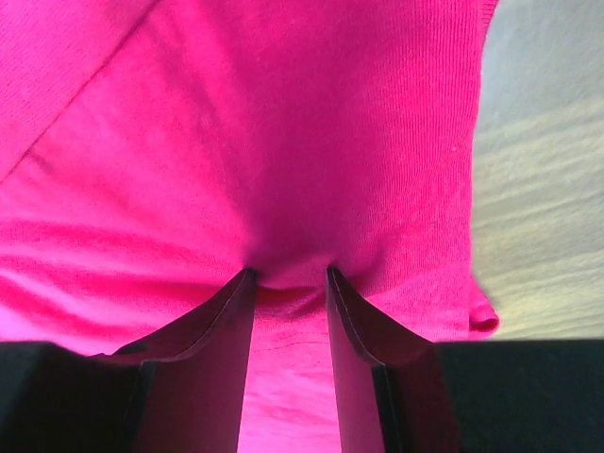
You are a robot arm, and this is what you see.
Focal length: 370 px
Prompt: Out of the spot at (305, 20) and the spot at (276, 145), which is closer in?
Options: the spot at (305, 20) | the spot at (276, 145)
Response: the spot at (305, 20)

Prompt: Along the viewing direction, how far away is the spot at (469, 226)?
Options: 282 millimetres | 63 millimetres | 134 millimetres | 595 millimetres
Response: 134 millimetres

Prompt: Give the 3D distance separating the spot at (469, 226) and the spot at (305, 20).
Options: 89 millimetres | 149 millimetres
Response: 89 millimetres

